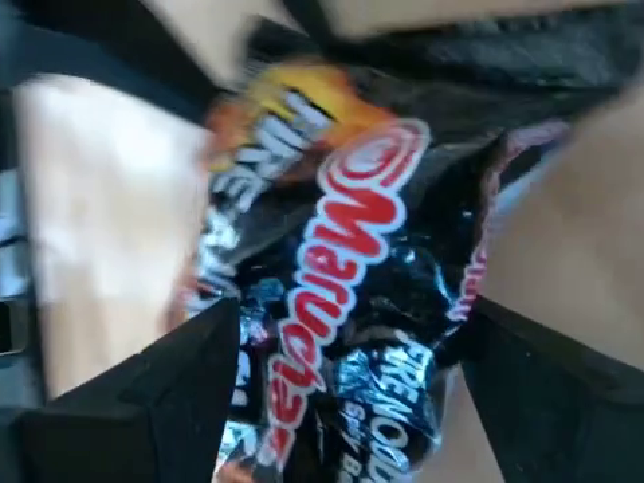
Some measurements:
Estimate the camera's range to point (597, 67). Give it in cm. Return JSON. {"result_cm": 9.4}
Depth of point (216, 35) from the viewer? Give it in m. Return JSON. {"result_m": 0.193}
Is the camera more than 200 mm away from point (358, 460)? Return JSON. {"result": false}
